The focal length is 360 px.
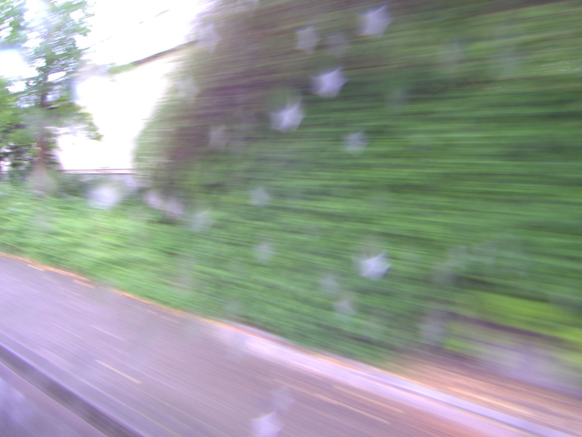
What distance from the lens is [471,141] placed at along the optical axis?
120 inches

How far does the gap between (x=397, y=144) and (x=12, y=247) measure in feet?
25.7

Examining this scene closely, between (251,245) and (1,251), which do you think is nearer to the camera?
(251,245)

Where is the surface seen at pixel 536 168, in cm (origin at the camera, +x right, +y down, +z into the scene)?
(192, -38, 289)

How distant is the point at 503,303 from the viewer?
3.16 metres

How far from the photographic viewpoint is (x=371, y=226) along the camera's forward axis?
138 inches

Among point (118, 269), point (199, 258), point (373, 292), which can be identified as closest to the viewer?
point (373, 292)

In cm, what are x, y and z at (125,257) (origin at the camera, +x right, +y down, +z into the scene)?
(-270, 61, 574)

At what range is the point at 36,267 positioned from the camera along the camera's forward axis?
21.1 ft

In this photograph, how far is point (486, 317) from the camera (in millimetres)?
3286

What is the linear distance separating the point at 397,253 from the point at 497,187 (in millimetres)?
967

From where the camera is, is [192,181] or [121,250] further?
[121,250]

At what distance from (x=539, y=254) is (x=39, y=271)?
7.32 metres

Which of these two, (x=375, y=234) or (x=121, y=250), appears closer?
(x=375, y=234)

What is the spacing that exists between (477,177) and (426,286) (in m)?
1.03

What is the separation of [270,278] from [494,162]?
8.18 ft

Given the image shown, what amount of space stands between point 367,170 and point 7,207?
8.90 meters

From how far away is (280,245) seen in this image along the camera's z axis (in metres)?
4.06

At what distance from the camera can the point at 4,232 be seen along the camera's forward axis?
302 inches

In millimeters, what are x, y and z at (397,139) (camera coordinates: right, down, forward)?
(963, -686, 3304)

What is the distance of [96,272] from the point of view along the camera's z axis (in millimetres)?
5691

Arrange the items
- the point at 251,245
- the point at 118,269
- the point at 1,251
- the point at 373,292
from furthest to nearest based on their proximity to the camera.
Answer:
the point at 1,251, the point at 118,269, the point at 251,245, the point at 373,292

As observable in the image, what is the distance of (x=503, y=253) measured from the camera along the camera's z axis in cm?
307
